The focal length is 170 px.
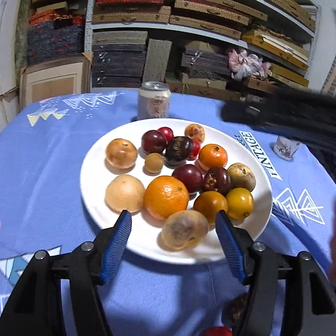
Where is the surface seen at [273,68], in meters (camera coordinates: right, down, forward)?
(0.826, -0.799, 0.985)

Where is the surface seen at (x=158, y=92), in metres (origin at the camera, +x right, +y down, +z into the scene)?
(-0.019, -0.136, 0.284)

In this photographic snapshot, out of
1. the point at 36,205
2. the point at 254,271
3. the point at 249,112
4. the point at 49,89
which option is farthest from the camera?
the point at 49,89

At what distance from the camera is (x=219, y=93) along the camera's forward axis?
120.3 cm

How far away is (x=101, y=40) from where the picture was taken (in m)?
0.88

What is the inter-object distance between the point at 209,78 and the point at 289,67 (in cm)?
77.1

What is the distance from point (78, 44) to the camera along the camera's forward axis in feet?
2.87

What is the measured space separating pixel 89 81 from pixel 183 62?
0.69 meters

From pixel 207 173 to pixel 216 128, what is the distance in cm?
20.7

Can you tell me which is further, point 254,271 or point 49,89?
point 49,89

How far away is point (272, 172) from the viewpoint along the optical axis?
0.943 feet

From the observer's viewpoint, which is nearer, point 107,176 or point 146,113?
point 107,176

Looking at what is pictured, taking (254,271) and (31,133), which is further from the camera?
(31,133)

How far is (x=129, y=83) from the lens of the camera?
1144 millimetres

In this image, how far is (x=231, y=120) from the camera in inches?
4.87

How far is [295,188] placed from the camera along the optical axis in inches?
10.27

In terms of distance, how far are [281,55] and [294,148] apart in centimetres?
122.1

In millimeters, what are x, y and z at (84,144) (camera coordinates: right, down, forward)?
(-150, -42, 275)

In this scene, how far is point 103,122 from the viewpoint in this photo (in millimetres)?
339

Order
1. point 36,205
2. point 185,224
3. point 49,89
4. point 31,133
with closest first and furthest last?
point 185,224 → point 36,205 → point 31,133 → point 49,89

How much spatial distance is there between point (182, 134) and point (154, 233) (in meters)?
0.19

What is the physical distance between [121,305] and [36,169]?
235 millimetres

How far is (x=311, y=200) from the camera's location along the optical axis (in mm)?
240
